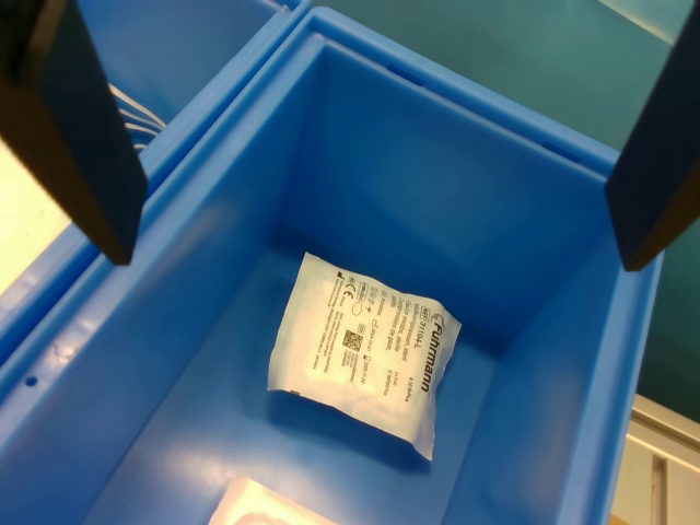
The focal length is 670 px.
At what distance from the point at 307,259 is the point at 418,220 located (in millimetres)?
54

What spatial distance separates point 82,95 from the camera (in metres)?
0.094

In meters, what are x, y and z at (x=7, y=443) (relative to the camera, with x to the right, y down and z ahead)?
(-0.079, 0.042, 0.156)

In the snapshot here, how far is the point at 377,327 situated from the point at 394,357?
0.015 meters

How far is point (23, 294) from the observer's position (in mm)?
170

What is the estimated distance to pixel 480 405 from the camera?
0.318 m

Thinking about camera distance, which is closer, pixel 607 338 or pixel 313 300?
pixel 607 338

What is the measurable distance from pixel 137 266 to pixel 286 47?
101 millimetres

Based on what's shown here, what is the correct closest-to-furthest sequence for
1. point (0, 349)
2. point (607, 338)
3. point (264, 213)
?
point (0, 349), point (607, 338), point (264, 213)

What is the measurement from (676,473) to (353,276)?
0.615 ft

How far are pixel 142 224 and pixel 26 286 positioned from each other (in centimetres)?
3.4

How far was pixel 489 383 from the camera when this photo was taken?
324mm

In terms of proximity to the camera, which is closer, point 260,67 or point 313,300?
point 260,67

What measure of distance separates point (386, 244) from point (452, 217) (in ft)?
0.137

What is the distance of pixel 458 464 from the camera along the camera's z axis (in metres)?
0.301

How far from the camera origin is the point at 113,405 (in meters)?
0.219

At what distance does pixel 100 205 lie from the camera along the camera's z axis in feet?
0.329

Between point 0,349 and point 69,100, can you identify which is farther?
point 0,349

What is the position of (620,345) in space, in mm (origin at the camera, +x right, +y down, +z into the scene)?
(83, 26, 212)

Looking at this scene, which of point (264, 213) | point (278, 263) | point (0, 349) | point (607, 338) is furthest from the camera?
point (278, 263)

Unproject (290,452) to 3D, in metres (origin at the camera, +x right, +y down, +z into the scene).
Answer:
(-0.026, 0.080, 0.285)

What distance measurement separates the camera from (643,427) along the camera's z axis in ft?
1.128

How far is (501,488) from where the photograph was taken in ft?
0.774
